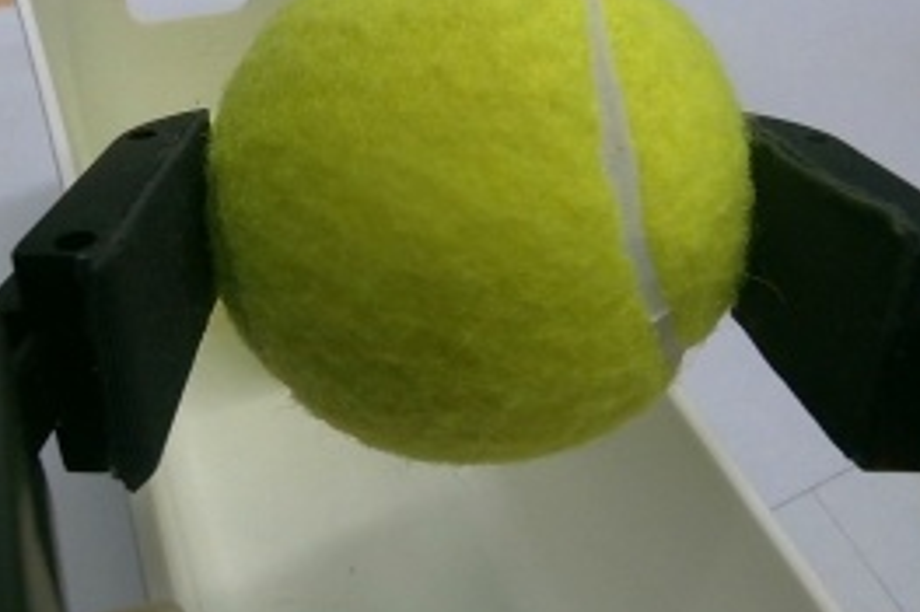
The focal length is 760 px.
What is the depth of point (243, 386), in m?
0.231
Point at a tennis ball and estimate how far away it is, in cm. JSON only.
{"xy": [477, 155], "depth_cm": 7.9}
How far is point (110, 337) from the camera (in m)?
0.076
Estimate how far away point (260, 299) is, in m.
0.093
